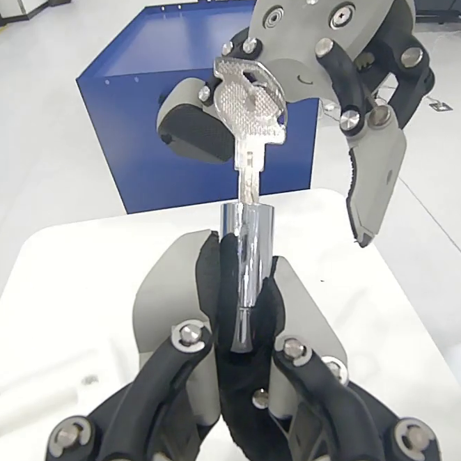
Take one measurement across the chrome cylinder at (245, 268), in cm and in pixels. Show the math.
True span: about 4.9 cm
Edge pixels: (242, 352), (248, 204)
Apparent span = sqrt((248 - 242)^2 + (352 - 204)^2) = 148 px
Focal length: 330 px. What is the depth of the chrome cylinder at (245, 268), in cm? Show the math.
Depth = focal length * true span / apparent span = 330 * 4.9 / 148 = 10.9 cm
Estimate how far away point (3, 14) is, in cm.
468.8
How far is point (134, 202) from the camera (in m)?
0.715
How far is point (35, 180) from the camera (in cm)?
182.4
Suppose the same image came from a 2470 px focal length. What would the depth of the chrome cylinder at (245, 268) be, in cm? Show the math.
Depth = focal length * true span / apparent span = 2470 * 4.9 / 148 = 81.8 cm
